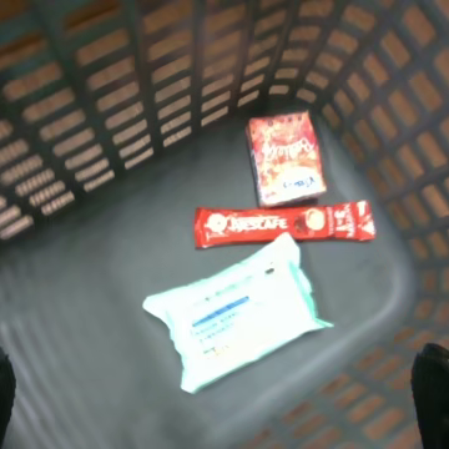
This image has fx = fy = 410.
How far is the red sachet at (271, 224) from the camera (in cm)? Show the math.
Actual size ≈ 15.5 cm
Endpoints: (194, 228), (372, 220)
Apparent size = √((372 − 194)² + (228 − 220)²) = 178 px
Distance = focal length × actual size ÷ apparent size = 410 × 15.5 ÷ 178 = 35.7 cm
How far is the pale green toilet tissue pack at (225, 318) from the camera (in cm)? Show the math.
Actual size ≈ 11.9 cm
Endpoints: (174, 343), (307, 280)
Apparent size = √((307 − 174)² + (343 − 280)²) = 147 px
Distance = focal length × actual size ÷ apparent size = 410 × 11.9 ÷ 147 = 33.2 cm
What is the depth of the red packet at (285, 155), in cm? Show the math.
Actual size ≈ 7.4 cm
Endpoints: (279, 116), (294, 201)
Apparent size = √((294 − 279)² + (201 − 116)²) = 86 px
Distance = focal length × actual size ÷ apparent size = 410 × 7.4 ÷ 86 = 35.3 cm
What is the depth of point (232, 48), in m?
0.259
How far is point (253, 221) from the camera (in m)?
0.340
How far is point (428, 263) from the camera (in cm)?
33.1
